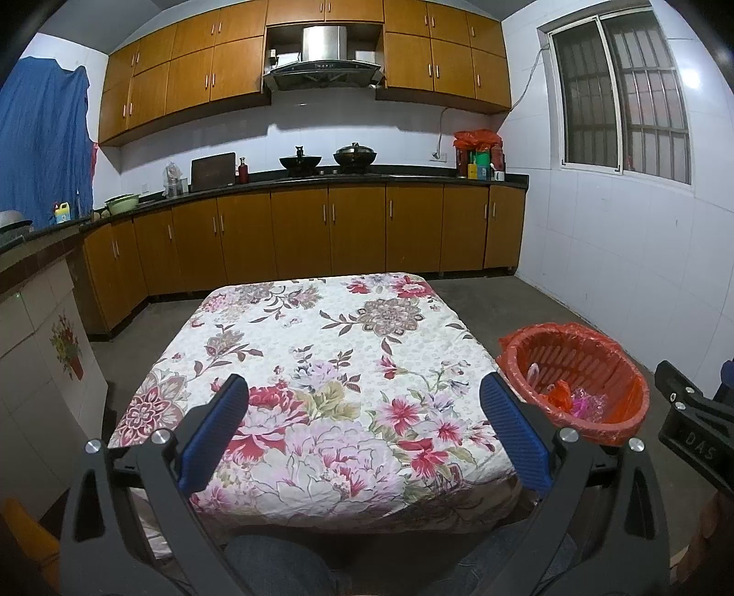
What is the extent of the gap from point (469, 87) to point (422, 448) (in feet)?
8.116

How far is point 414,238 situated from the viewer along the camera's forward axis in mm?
1945

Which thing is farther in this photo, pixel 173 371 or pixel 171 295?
pixel 171 295

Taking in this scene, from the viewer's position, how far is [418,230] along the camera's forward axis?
1.925 meters

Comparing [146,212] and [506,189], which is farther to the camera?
[506,189]

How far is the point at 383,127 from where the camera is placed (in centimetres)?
208.4

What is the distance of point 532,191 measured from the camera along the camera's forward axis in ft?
5.990

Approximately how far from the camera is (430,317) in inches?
20.92

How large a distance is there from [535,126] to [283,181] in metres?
1.947

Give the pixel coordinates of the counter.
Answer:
(413,177)

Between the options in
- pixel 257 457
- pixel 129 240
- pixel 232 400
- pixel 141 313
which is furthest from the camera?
pixel 141 313

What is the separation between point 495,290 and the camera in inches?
76.16

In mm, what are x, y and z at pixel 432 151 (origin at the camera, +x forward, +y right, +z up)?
(2220, 599, 1320)

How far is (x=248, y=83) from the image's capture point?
146.1 cm

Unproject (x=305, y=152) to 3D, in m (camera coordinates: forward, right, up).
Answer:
(2.075, -0.497, 1.219)

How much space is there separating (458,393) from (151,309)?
2.258 metres

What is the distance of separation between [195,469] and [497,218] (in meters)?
2.291

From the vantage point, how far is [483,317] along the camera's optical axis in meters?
1.567
